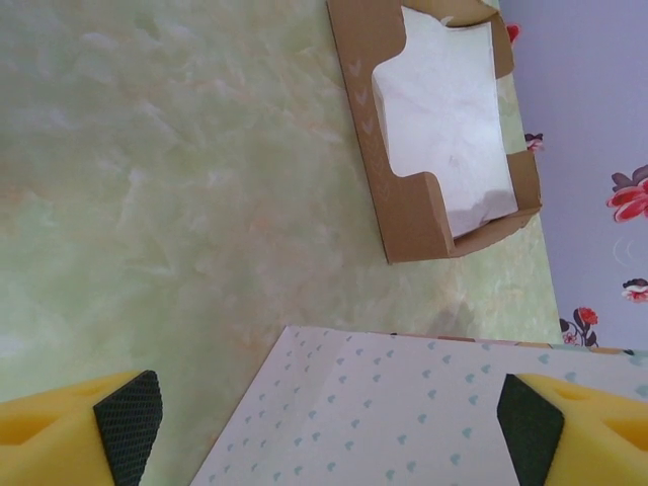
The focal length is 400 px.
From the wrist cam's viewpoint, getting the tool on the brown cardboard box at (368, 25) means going up.
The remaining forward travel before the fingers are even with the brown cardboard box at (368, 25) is 24.4cm.
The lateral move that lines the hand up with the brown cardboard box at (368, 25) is 2.5cm right.
